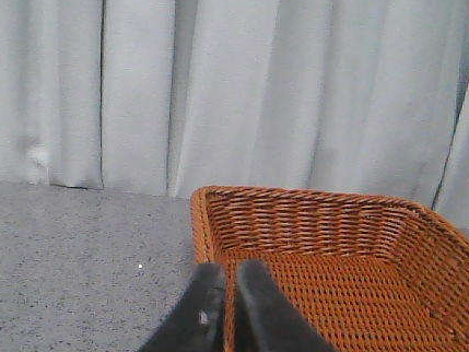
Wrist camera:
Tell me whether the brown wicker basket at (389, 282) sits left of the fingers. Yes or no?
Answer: No.
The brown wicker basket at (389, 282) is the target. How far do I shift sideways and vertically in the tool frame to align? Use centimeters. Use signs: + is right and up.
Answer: [15.2, -19.7]
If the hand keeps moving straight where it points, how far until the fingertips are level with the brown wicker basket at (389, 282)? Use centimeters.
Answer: 33.0
